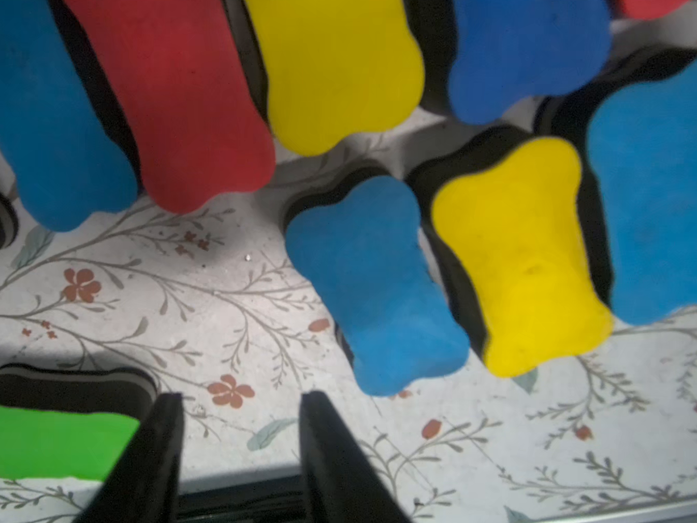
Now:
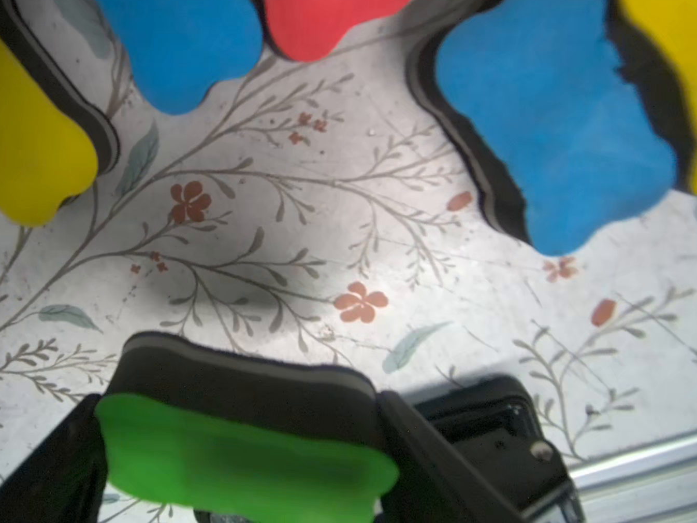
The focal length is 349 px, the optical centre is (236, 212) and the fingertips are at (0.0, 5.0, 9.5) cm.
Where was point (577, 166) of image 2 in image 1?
[396, 332]
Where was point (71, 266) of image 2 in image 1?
out of view
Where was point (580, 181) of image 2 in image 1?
[398, 344]
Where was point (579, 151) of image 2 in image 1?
[398, 322]
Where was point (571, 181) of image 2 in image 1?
[390, 344]
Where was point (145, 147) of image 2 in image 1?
[42, 234]
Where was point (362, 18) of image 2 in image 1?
[225, 190]
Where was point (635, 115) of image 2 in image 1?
[441, 305]
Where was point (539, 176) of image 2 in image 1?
[364, 336]
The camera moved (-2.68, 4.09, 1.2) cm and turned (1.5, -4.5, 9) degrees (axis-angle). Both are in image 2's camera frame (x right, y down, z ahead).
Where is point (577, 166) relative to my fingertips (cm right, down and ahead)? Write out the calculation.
In image 1: (396, 332)
Lens distortion: small
With the camera's turn undone = (396, 332) rotated by (-1.5, 4.5, -9) degrees = (451, 317)
Shift in y = 317 - 166 = 151 px
Pixels from centre = 317 - 212 = 105 px
Depth = (focal length · move down - pixels from centre · move ahead) / shift = (349 · 4.09 - 105 · 1.2) / 151 = (1427.41 - 126) / 151 = 1301.41 / 151 = 8.6 cm
Right of the camera = (x - centre x) · depth / focal length = (577 - 236) · 8.6 / 349 = 8.4 cm
Down from the camera = (y - centre y) · depth / focal length = (166 - 212) · 8.6 / 349 = -1.1 cm
Offset = (right, down, depth) - fingertips = (8.4, -1.1, 8.6) - (0.0, 5.0, 9.5) = (8.4, -6.1, -0.9) cm
Between the fingers? no
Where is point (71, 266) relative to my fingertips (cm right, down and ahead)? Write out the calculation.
In image 1: out of view, so can't triangulate
Depth by eye ≈ 13.6 cm
Right of the camera = (x - centre x) · depth / focal length = (71 - 236) · 13.6 / 349 = -6.4 cm
Down from the camera = (y - centre y) · depth / focal length = (266 - 212) · 13.6 / 349 = 2.1 cm
Offset = (right, down, depth) - fingertips = (-6.4, 2.1, 13.6) - (0.0, 5.0, 9.5) = (-6.4, -2.9, 4.1) cm
Between the fingers? no
